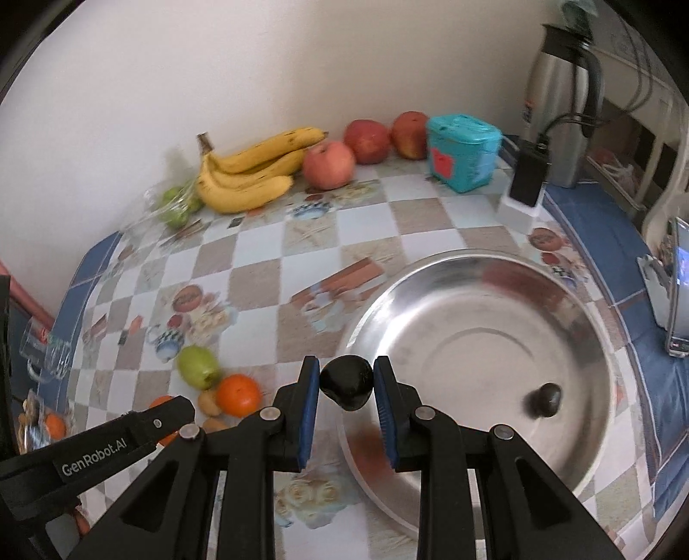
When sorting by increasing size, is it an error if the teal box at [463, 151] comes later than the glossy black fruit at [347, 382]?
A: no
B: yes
A
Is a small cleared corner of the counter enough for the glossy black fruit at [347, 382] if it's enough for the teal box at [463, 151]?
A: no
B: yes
B
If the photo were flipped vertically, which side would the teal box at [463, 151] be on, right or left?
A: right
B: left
A
